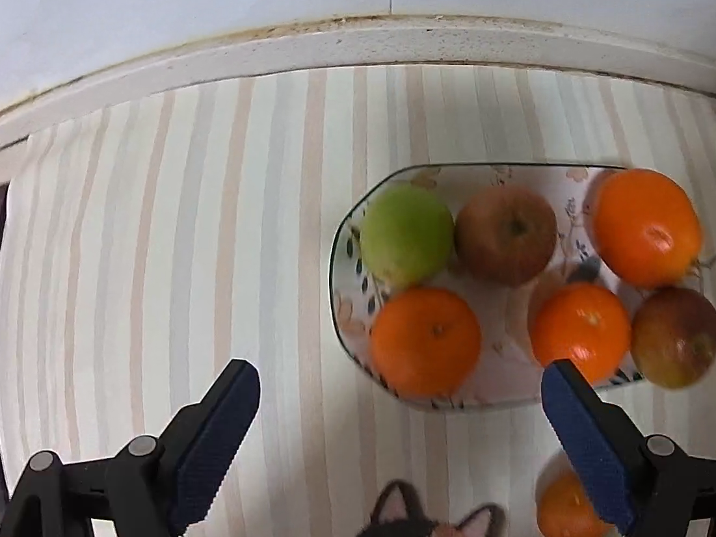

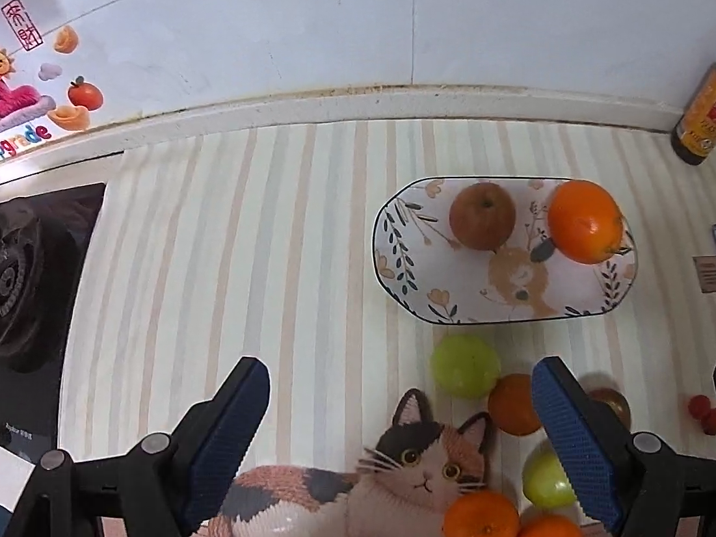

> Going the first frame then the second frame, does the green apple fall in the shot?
yes
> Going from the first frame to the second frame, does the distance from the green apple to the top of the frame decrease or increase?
increase
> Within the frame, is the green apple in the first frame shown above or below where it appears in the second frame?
above
